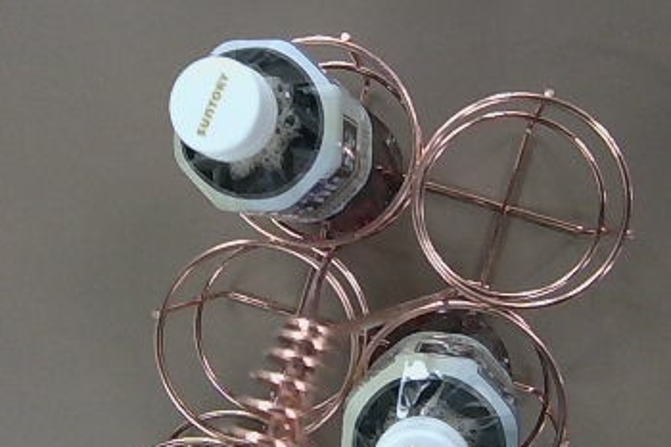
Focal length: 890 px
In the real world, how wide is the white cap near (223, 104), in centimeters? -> 3.8 centimeters.
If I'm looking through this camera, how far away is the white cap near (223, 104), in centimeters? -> 30.1 centimeters.
